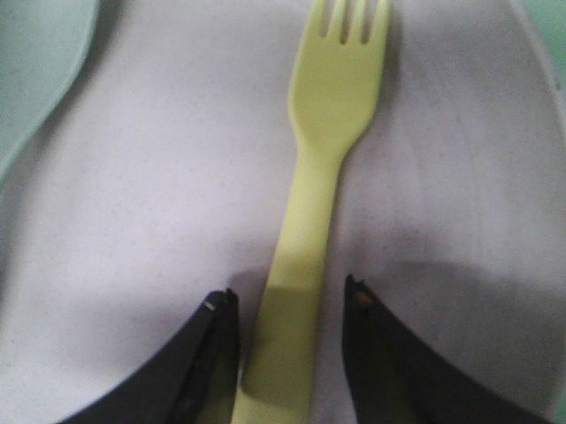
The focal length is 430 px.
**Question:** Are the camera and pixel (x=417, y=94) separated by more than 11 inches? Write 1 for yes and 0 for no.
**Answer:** 0

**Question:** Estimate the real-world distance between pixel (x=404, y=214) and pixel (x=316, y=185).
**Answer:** 1.1 inches.

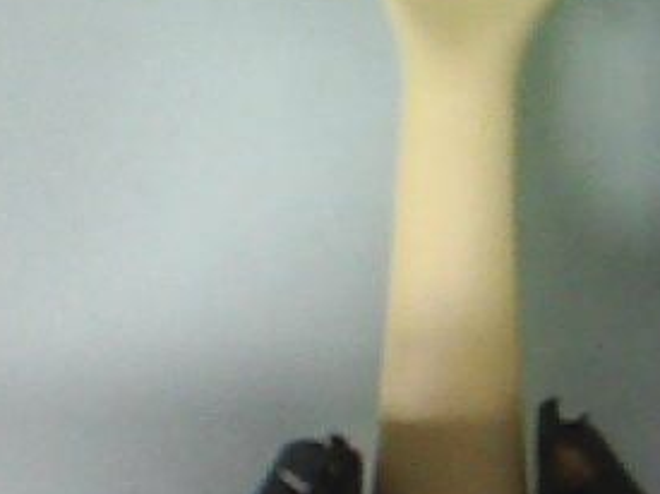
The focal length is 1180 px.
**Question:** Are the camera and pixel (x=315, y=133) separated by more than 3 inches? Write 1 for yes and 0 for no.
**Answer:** 1

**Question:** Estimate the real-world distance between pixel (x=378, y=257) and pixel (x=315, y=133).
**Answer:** 0.7 inches.

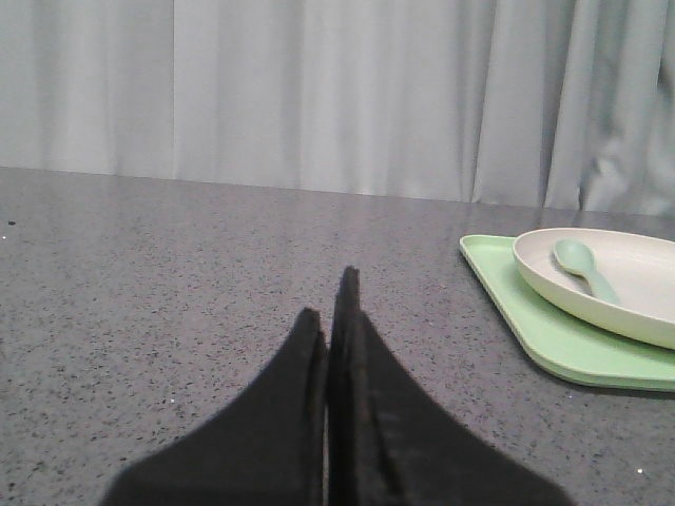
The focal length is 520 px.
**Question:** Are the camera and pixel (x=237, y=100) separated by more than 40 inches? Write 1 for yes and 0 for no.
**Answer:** 0

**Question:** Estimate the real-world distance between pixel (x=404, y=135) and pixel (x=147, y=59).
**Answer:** 14.6 inches.

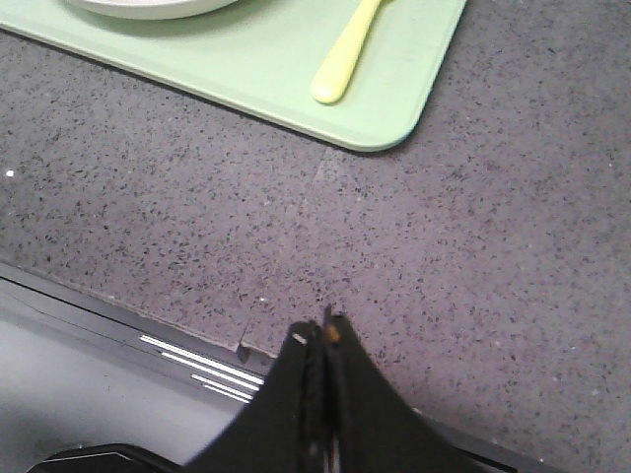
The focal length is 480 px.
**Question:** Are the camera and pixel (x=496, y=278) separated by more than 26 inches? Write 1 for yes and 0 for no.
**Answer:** 0

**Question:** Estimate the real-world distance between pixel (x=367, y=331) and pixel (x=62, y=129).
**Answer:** 9.1 inches.

